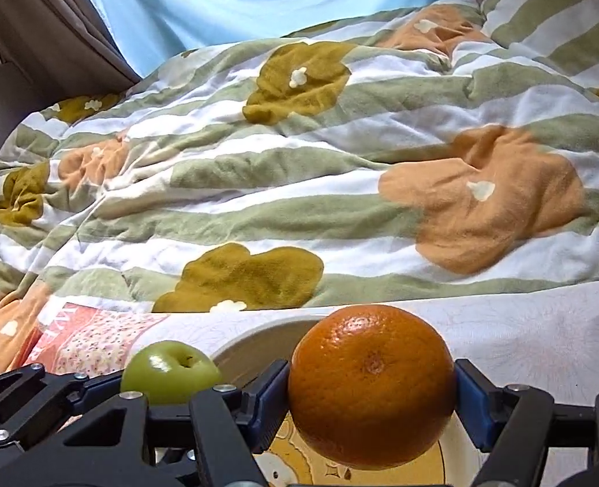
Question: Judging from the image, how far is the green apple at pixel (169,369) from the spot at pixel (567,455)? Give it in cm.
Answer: 20.0 cm

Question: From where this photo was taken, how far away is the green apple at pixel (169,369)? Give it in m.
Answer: 0.181 m

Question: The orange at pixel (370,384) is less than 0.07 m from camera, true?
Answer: no

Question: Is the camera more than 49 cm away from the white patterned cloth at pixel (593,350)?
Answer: no

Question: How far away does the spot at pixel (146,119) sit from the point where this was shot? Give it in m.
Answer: 1.043 m

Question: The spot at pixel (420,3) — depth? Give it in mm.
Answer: 1137 mm

